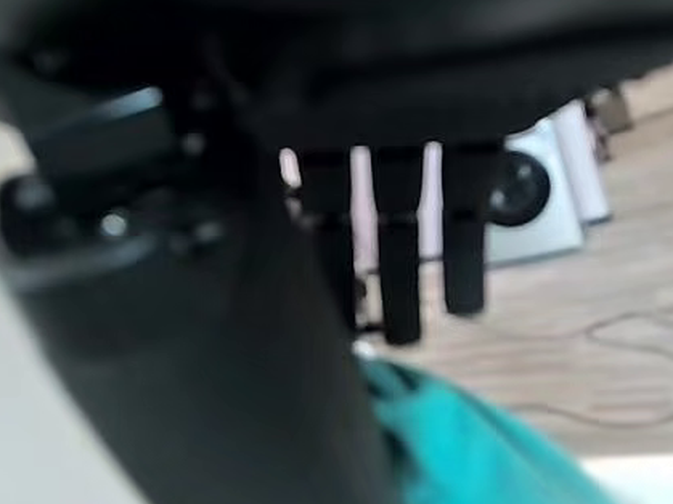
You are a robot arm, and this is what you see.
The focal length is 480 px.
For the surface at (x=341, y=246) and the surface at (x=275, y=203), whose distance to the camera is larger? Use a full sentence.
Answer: Measured from the camera, the farther of the surface at (x=341, y=246) and the surface at (x=275, y=203) is the surface at (x=341, y=246).
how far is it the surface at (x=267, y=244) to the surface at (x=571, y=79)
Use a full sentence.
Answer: The estimated distance from the surface at (x=571, y=79) to the surface at (x=267, y=244) is 4.3 centimeters.
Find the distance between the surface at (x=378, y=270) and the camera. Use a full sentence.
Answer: The distance from the camera to the surface at (x=378, y=270) is 13.3 centimeters.
